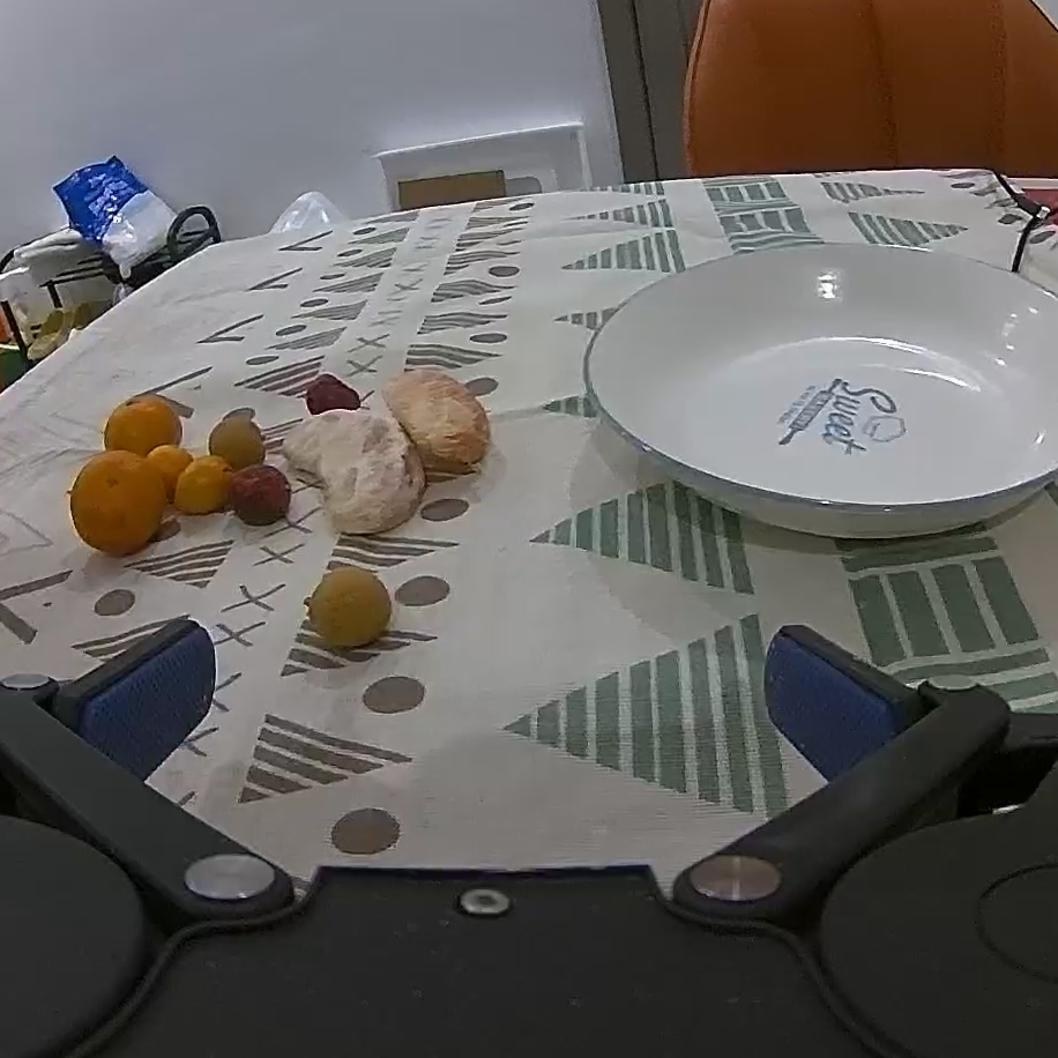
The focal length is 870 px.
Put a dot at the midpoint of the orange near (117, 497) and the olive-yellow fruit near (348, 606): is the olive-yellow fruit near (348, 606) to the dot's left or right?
right
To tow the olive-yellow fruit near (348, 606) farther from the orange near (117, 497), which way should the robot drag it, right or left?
right
